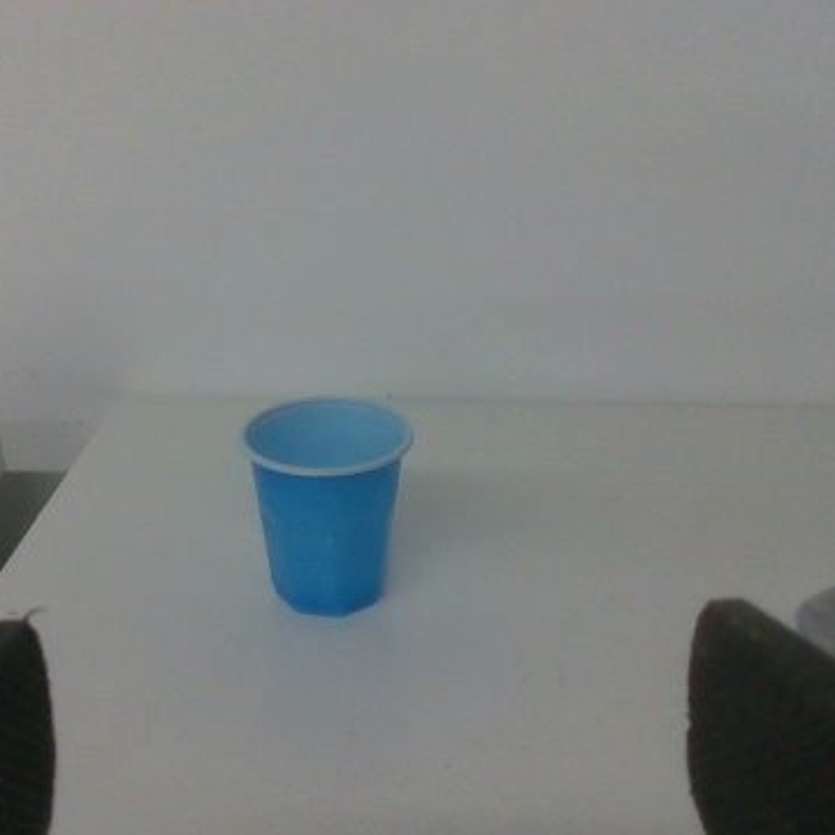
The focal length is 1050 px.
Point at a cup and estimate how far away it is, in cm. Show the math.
Position in the image: (328, 441)
Edges: (327, 400), (327, 615)
Apparent span = 615 - 400 = 215 px
Real span ~ 9.3 cm
Distance = focal length * real span / apparent span = 1050 * 9.3 / 215 = 45.4 cm
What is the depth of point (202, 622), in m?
0.444
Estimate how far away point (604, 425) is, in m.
0.605
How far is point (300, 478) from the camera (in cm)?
40.2
